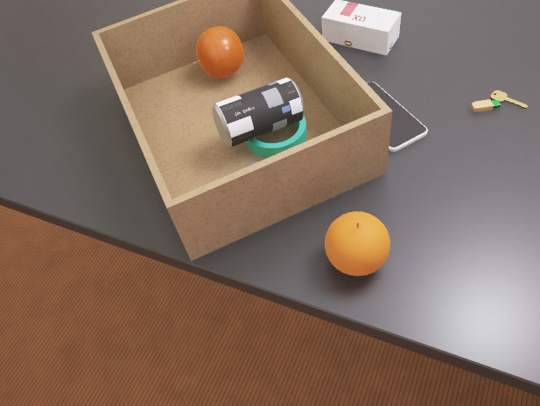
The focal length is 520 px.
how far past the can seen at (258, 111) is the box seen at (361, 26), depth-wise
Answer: 14.8cm.
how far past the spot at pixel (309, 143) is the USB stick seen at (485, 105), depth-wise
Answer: 15.4cm.
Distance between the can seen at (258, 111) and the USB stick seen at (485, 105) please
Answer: 34.3cm.
